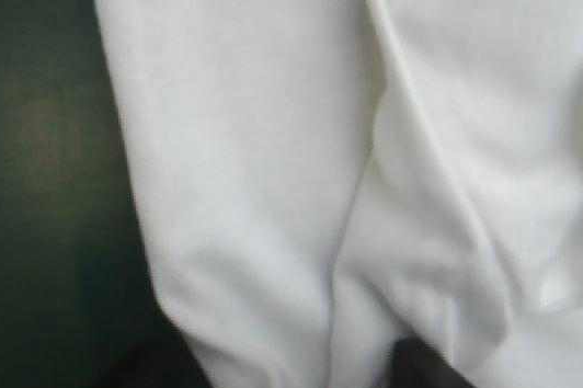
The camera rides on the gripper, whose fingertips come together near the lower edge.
how far the cloth @ (364,175) from gripper fingers
(Unit: centimeters)
About 4.8 centimetres.
